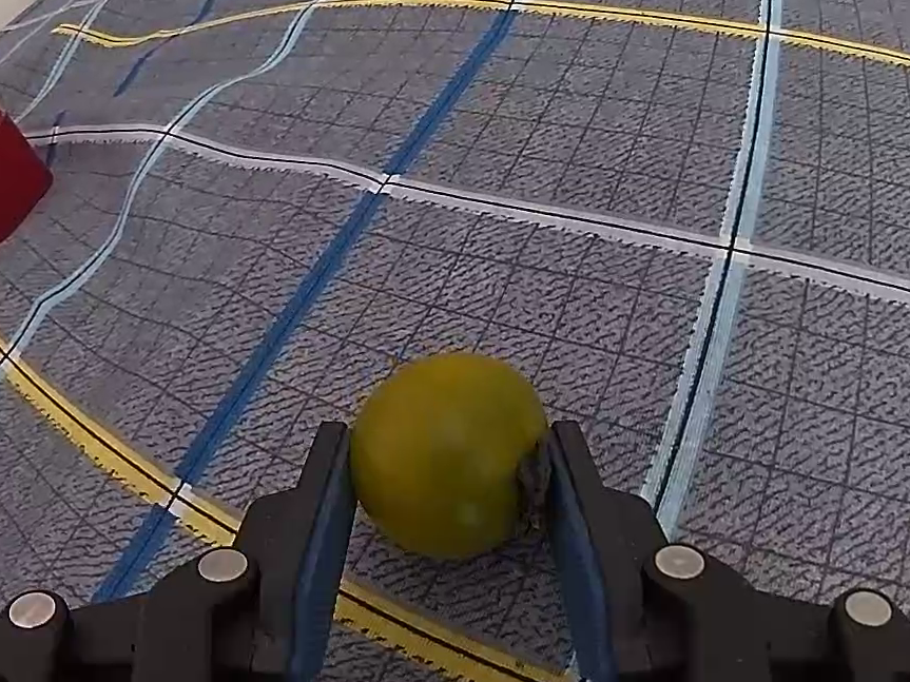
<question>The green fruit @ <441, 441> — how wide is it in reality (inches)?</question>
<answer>Just about 1.2 inches.</answer>
